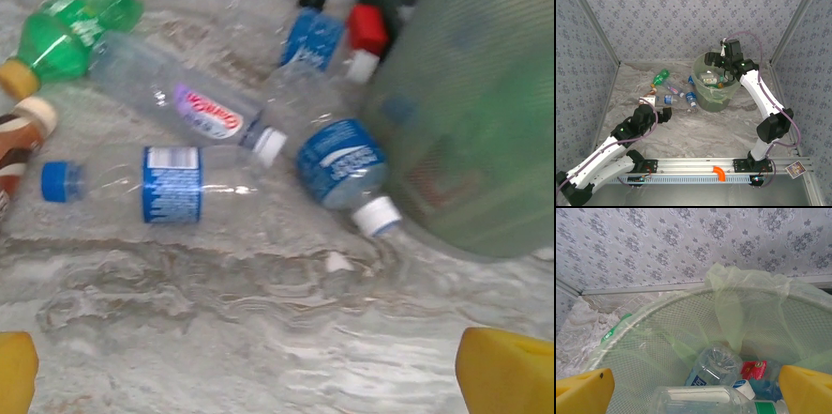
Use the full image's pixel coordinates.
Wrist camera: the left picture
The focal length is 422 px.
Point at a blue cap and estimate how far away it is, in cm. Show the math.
Pixel: (54, 182)
Edges: (60, 161), (60, 202)
Size in the image = 202 - 161 = 41 px
Real size ≈ 2.9 cm
Distance = focal length × real size / size in the image = 422 × 2.9 / 41 = 29.8 cm
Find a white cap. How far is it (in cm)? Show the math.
Pixel: (376, 216)
Edges: (359, 228), (394, 205)
Size in the image = √((394 - 359)² + (228 - 205)²) = 42 px
Real size ≈ 3.2 cm
Distance = focal length × real size / size in the image = 422 × 3.2 / 42 = 32.2 cm
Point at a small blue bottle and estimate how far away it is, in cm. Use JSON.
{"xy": [314, 37], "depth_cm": 39.9}
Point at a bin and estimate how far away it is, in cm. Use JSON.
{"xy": [491, 100], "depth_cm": 25.5}
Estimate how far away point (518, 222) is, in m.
0.31
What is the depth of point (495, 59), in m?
0.24
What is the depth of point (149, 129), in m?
0.38
